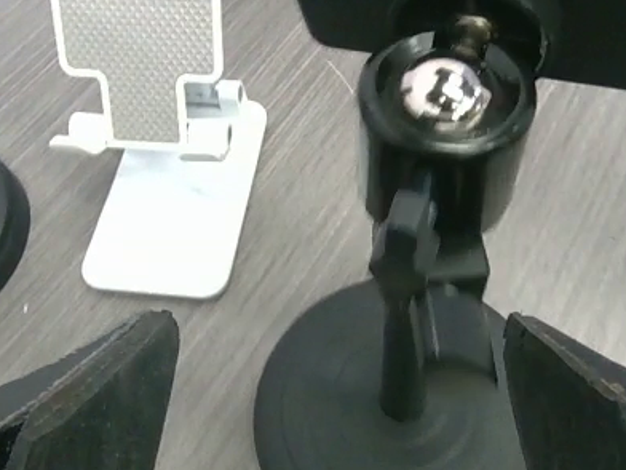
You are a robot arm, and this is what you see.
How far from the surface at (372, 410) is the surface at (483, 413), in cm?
4.0 cm
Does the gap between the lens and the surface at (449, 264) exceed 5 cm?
yes
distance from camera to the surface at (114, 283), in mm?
274 mm
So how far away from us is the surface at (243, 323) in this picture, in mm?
265 mm
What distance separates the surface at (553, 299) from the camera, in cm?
25.8 cm
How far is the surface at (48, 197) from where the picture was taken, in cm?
31.0 cm
